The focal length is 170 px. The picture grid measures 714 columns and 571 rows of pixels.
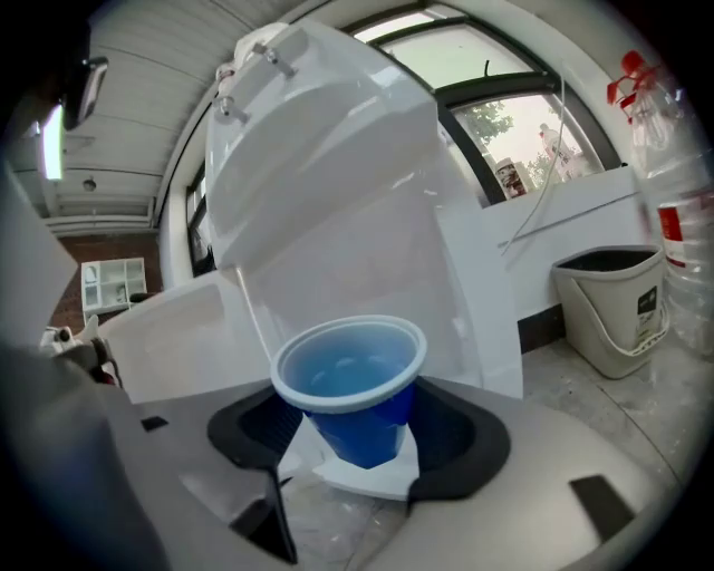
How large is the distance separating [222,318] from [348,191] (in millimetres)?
232

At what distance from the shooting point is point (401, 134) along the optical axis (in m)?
0.094

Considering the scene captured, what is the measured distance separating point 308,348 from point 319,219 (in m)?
0.123

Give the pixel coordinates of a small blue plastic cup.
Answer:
(355, 384)

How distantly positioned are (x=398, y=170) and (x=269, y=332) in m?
0.231

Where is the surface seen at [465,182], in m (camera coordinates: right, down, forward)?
(0.081, -0.080, 0.100)

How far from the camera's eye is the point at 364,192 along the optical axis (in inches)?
5.38

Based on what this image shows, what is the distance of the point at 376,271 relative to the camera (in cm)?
28.4

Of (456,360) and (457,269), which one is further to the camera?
(456,360)

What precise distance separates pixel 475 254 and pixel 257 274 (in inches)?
9.07

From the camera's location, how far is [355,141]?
0.313 ft

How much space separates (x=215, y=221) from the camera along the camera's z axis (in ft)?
0.461

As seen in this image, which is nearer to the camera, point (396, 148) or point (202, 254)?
point (396, 148)

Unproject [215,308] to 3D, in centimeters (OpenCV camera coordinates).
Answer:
(-19.9, 2.5, 19.9)

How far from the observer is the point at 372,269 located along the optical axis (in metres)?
0.284

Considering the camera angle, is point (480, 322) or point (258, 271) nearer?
point (480, 322)

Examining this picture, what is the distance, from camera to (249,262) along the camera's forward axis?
0.192m

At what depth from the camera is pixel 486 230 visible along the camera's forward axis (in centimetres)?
10.1
